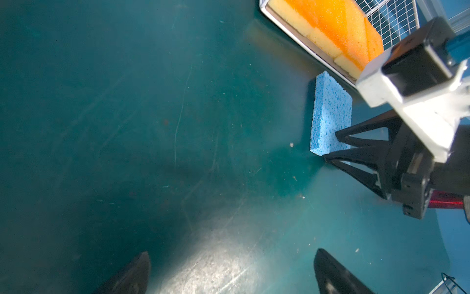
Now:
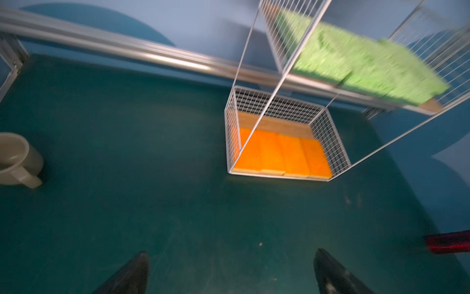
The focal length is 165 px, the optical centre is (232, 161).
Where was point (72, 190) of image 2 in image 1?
out of view
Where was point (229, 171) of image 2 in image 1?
[262, 6]
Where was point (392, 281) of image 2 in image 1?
[398, 224]
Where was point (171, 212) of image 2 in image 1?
[133, 16]
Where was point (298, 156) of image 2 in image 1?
[360, 39]
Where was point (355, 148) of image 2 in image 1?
hidden
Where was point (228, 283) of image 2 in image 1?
[238, 187]
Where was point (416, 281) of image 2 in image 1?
[412, 227]
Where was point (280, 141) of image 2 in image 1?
[345, 0]
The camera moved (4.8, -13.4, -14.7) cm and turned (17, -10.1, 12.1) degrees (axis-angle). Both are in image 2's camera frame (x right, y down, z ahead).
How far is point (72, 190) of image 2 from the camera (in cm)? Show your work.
Same point in image 1: out of view, so can't triangulate
Estimated depth ≈ 27.8 cm
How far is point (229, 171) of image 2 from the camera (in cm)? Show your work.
Same point in image 1: (262, 6)
Lens distortion: small, but non-square pixels can throw off triangulation
Estimated depth ≈ 37.4 cm
